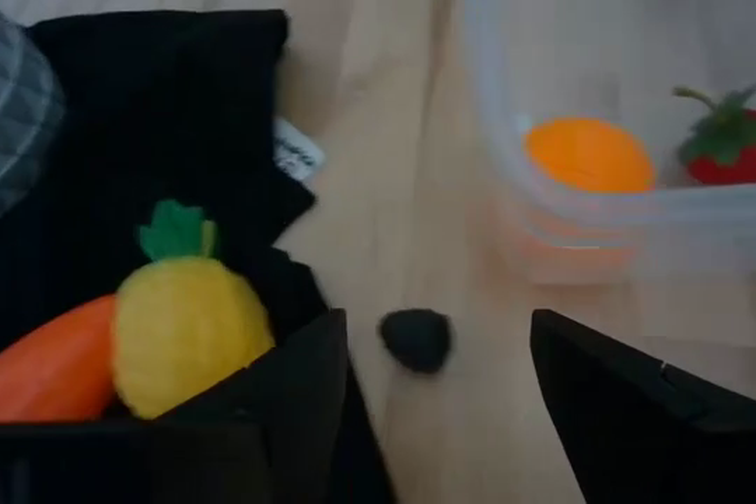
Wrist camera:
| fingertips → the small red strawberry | 14.1 cm |
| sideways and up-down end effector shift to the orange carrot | 12.5 cm left, 3.2 cm down |
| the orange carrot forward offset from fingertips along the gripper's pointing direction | 2.5 cm |
